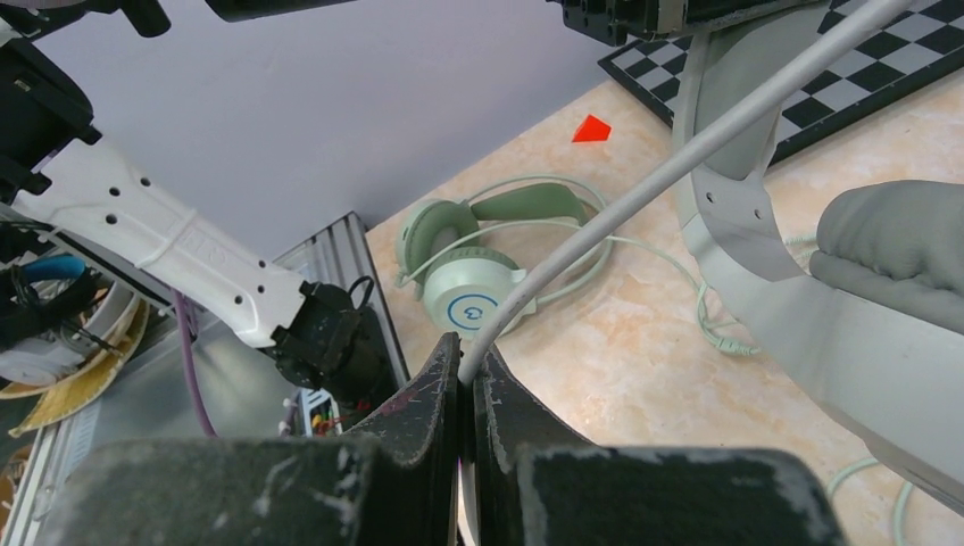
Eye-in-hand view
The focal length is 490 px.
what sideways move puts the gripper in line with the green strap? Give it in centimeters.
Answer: 7.0 cm right
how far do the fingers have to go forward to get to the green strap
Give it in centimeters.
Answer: 33.8 cm
